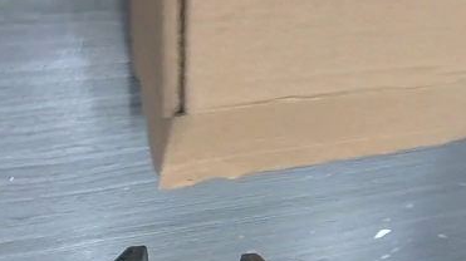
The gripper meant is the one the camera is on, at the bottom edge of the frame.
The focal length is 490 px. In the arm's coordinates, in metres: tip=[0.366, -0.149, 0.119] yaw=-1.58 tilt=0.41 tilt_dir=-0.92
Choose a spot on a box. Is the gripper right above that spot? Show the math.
Box: pixel (310, 29)
Where the gripper would land: (116, 102)
Gap right in the picture ≈ 0.061 m
Gap up in the picture ≈ 0.049 m
Picture right, in the arm's axes = (cos(yaw), sin(yaw)) = (cos(-1.58), sin(-1.58)) = (-0.009, -1.000)
Picture up, in the arm's axes = (-sin(yaw), cos(yaw)) = (1.000, -0.009)
Move = gap right × picture right + gap up × picture up = 0.061 × (-0.009, -1.000) + 0.049 × (1.000, -0.009) = (0.048, -0.061) m
New position = tip + move = (0.366, -0.149) + (0.048, -0.061) = (0.414, -0.210) m
Distance to move = √(0.048² + (-0.061)²) = 0.078 m
Lined up (within 0.02 m)? 0.078 ≥ 0.02, so no
